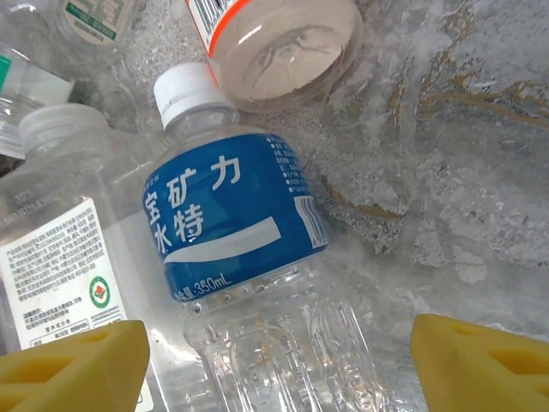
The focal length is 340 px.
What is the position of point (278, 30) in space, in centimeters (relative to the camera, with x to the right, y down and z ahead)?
(0.1, -5.8, 10.9)

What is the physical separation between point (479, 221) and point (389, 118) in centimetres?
5.7

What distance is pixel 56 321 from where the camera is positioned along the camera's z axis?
0.459ft

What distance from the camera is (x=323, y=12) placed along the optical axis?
0.365 feet

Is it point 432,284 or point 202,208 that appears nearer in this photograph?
point 202,208

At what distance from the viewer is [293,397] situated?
0.158 meters

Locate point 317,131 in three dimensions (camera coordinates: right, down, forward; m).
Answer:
(0.020, -0.035, 0.160)

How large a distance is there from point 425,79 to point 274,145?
0.080 meters

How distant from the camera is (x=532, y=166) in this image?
0.433ft

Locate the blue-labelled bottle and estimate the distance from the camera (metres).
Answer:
[227, 227], 0.102 metres

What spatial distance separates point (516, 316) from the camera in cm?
13.2

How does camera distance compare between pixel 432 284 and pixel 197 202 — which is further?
pixel 432 284

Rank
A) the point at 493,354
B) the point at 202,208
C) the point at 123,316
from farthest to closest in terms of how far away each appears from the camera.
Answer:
the point at 123,316
the point at 202,208
the point at 493,354

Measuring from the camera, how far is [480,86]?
139 millimetres

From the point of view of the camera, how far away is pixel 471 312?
0.137 metres

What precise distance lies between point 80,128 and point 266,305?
0.412 ft

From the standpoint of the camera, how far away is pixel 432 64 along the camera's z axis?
5.70 inches

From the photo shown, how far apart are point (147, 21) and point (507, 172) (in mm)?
201
